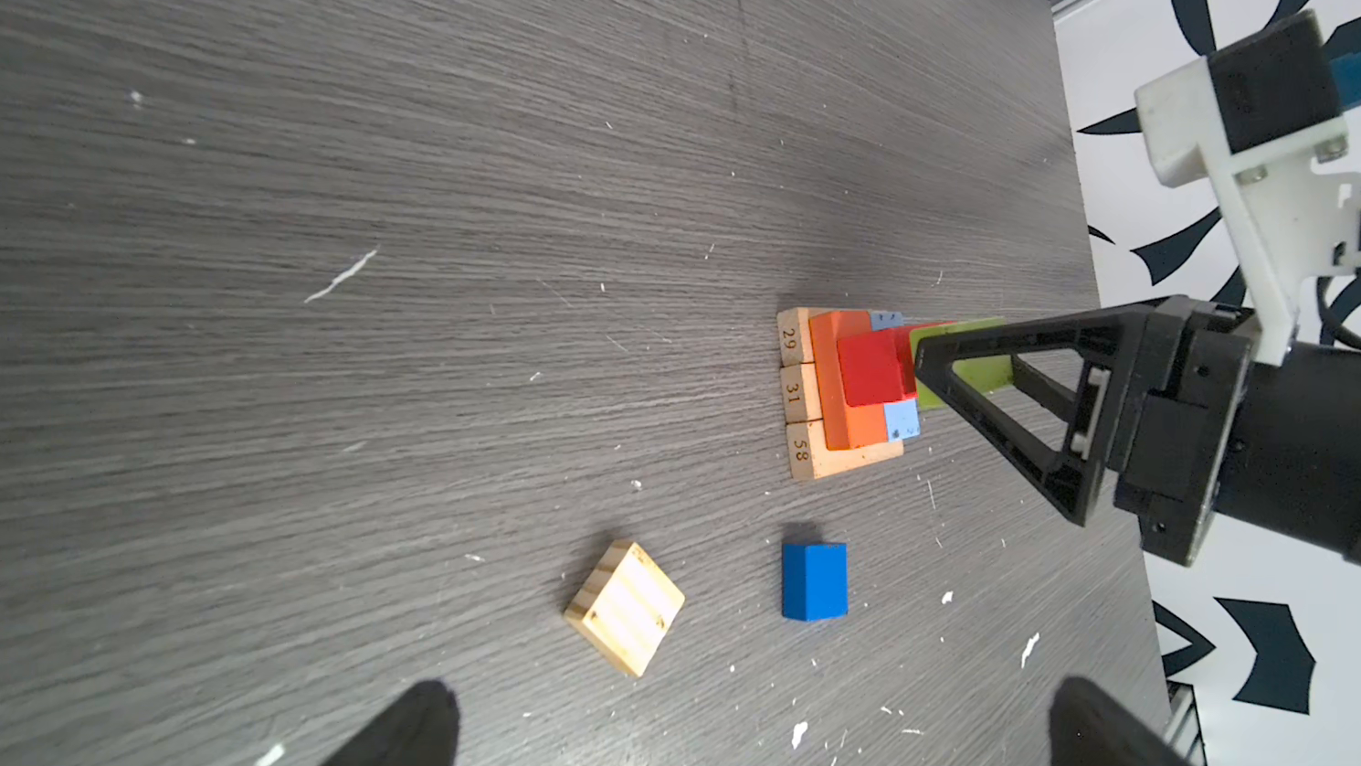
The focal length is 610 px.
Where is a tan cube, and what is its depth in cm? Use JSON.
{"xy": [623, 611], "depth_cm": 20.3}
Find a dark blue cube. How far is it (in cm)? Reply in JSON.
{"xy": [817, 595], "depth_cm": 26.7}
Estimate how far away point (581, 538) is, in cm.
21.2
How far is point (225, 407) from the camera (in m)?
0.153
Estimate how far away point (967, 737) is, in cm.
35.5
